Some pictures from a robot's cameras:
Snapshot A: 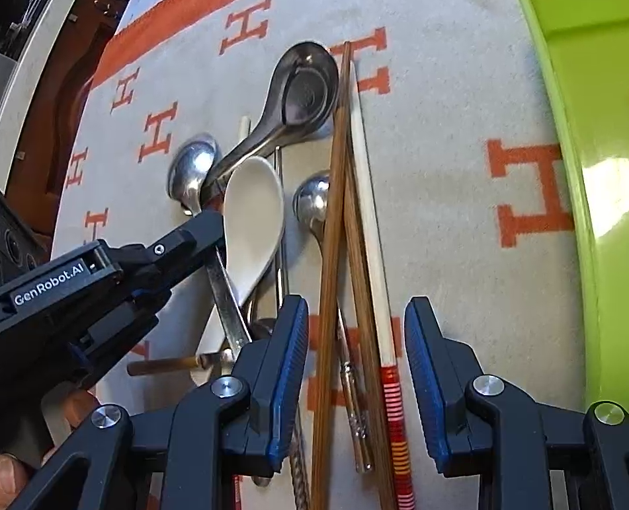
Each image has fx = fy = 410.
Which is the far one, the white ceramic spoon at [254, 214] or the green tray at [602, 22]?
The white ceramic spoon
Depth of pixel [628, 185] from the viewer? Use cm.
11.5 centimeters
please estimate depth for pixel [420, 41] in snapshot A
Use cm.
17.6 centimeters
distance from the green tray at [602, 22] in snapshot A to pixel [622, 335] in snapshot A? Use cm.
13.0 centimeters
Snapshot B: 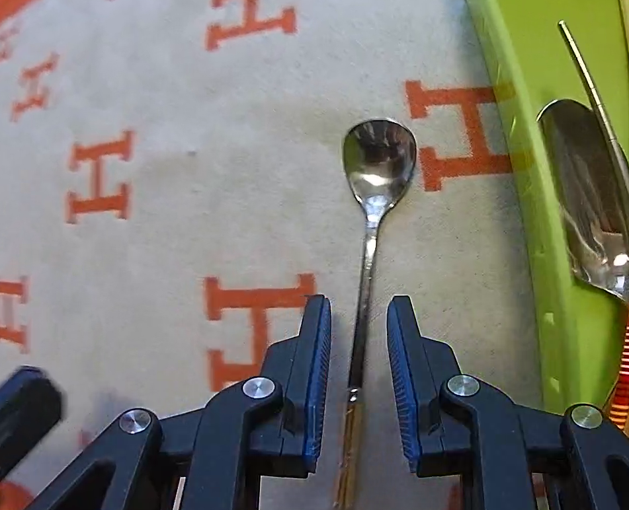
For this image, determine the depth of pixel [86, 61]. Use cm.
20.1 centimeters
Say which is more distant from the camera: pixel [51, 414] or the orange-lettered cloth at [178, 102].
The orange-lettered cloth at [178, 102]
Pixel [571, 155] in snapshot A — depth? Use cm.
9.1 centimeters
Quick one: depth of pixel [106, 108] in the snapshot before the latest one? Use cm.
37.9 centimeters
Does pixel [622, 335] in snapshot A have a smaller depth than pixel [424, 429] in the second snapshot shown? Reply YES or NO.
NO
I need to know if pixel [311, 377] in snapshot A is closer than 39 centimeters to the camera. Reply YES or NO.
YES
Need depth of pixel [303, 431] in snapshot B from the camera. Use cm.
7.5 centimeters
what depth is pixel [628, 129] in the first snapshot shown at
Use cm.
11.5 centimeters
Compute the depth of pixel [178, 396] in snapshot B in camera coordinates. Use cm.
15.7 centimeters
